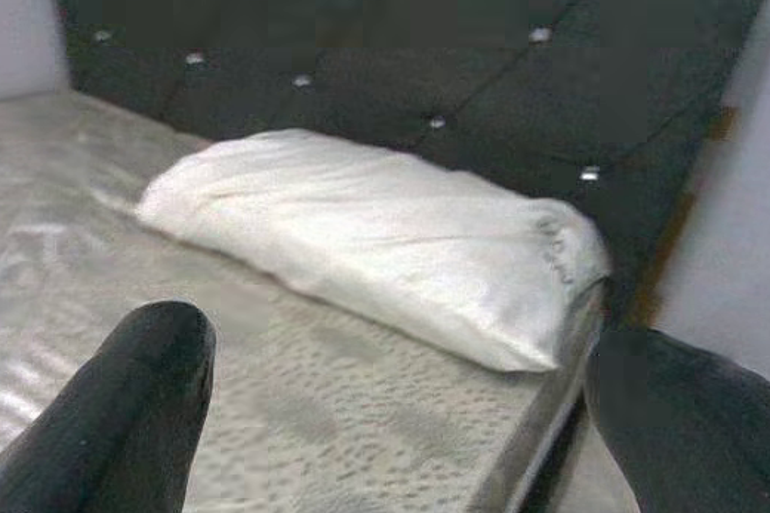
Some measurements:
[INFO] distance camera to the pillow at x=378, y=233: 78.6 centimeters
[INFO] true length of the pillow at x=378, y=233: 61.0 centimeters
